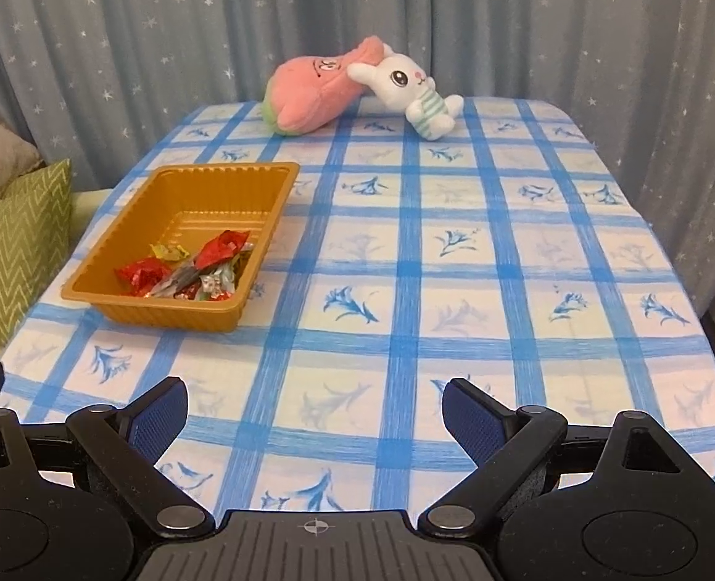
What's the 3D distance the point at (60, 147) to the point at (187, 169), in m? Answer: 0.831 m
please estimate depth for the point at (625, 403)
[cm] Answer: 36.0 cm
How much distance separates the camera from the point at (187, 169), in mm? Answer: 586 mm
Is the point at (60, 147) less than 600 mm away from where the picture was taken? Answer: no
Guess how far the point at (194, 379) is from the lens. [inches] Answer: 16.2 in
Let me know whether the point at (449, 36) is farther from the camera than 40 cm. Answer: yes
